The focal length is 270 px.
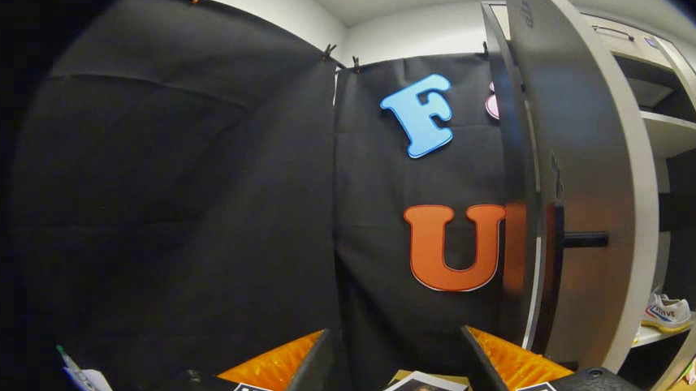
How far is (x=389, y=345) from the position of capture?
75.0 centimetres

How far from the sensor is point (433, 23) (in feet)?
3.954

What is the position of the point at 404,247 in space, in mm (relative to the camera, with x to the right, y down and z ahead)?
(173, 183, 780)

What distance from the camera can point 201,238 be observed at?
0.545 m

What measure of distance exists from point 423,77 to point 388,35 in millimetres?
794

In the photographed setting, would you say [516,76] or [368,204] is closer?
[516,76]

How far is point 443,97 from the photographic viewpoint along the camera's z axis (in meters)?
0.827

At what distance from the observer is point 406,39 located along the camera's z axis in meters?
1.270

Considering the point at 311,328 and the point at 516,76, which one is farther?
the point at 311,328

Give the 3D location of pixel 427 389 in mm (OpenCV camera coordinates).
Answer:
(156, 510, 419)

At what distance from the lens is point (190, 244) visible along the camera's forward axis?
52.2 cm

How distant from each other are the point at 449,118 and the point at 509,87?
20.44 inches

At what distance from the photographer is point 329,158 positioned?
2.872 ft

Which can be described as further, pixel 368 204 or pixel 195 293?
pixel 368 204

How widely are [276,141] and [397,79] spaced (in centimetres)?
54.9

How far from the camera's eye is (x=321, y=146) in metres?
0.856

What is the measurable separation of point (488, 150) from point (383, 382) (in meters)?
1.053

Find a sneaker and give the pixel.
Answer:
(665, 313)
